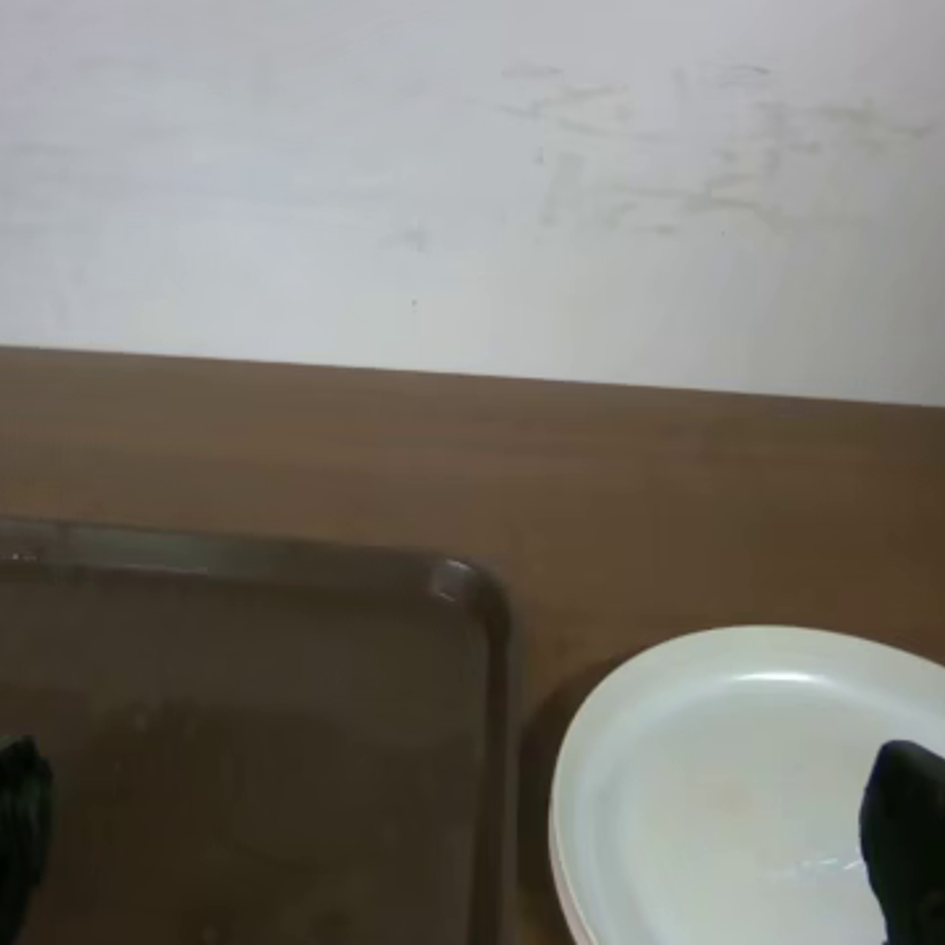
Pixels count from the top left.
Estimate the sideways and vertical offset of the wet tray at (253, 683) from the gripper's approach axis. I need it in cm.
8.2 cm left, then 15.1 cm down
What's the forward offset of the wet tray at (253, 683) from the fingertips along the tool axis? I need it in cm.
20.6 cm
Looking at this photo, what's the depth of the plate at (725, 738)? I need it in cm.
31.6 cm
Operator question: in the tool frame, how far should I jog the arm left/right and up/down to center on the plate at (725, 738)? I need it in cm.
10.1 cm right, then 15.1 cm down
